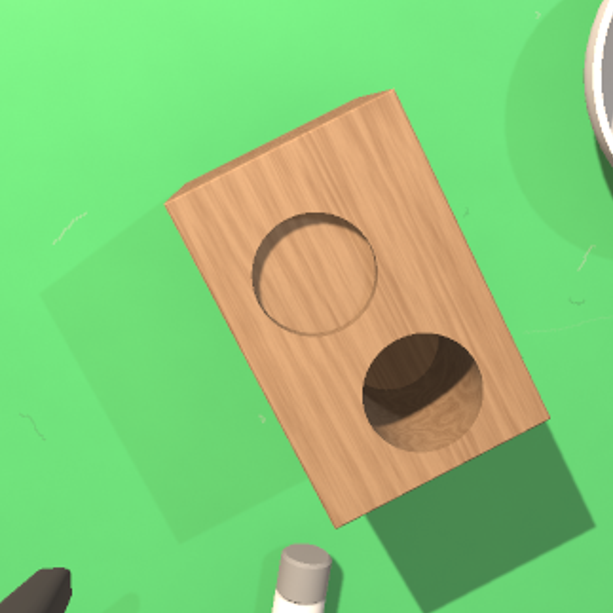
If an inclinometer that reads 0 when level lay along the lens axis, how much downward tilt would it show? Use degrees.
78 degrees

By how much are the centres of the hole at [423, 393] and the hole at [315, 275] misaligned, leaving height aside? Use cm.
3.8cm

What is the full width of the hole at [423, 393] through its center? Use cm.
2.9cm

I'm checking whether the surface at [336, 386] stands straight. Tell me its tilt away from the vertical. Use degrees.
90 degrees

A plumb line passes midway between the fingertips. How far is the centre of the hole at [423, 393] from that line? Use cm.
2.1cm

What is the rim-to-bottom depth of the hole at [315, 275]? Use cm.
0.4cm

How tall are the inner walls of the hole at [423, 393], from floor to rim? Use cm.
5.2cm

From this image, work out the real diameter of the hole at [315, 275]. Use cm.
2.9cm

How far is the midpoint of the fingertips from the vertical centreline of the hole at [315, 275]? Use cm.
2.8cm

